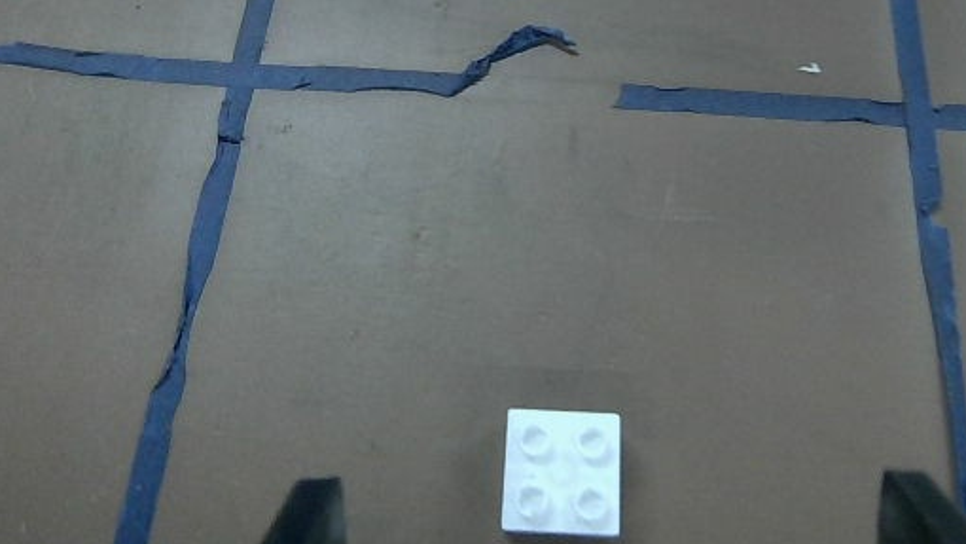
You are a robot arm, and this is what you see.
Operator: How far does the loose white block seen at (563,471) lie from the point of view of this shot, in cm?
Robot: 23.8 cm
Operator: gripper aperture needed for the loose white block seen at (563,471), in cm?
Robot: 3.2 cm
